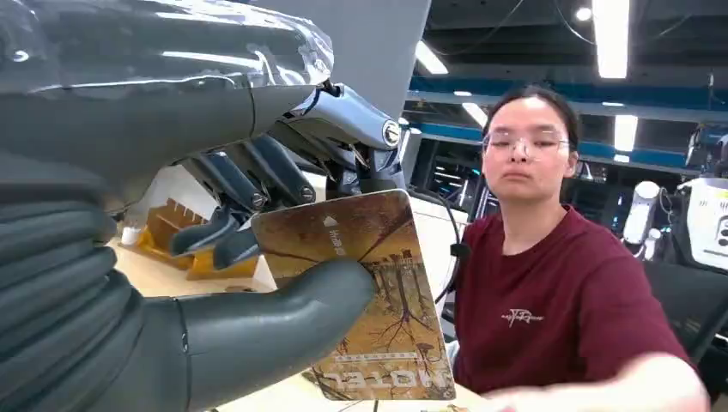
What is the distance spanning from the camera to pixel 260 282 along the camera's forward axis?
2.304 feet
